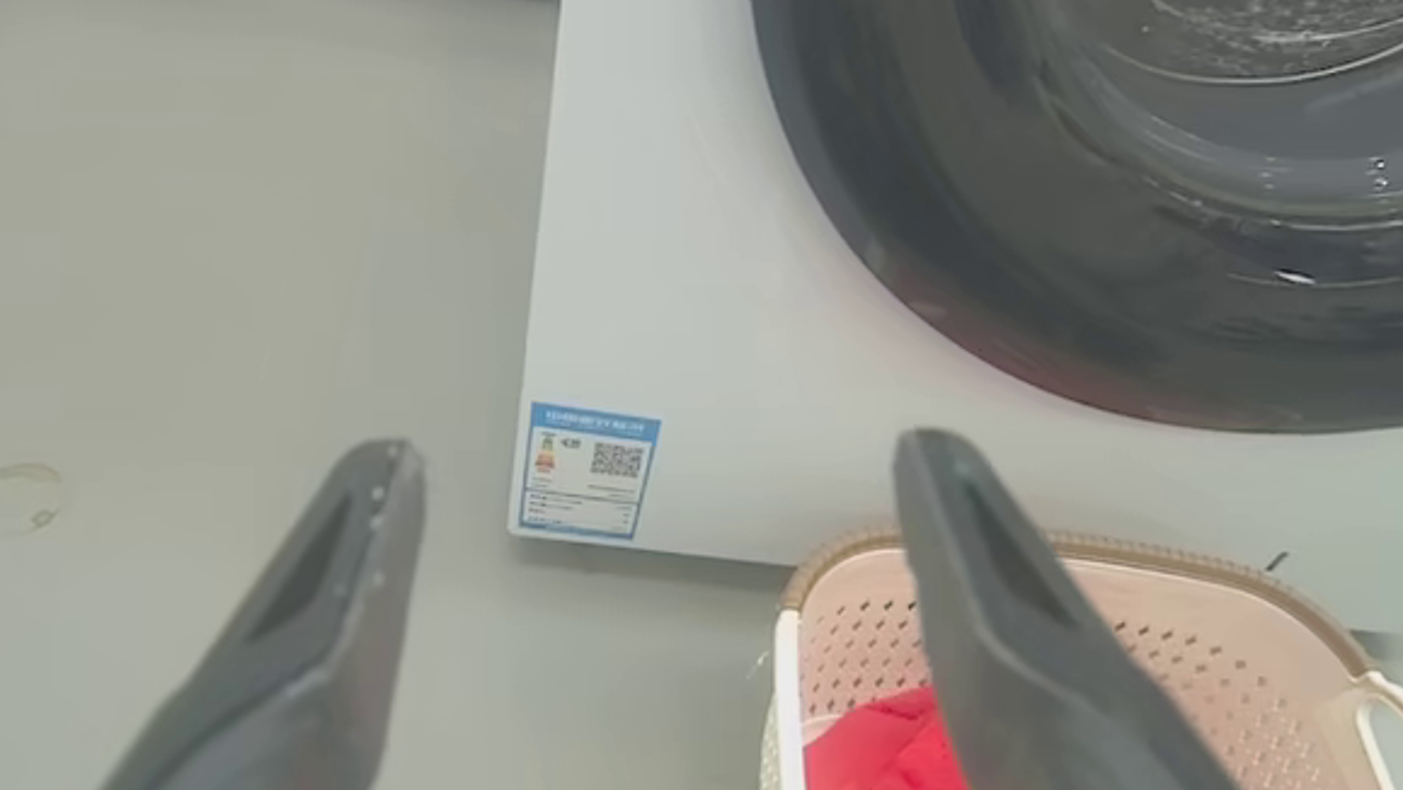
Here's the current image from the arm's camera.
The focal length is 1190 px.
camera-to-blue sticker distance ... 66.2 cm
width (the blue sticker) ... 7.1 cm
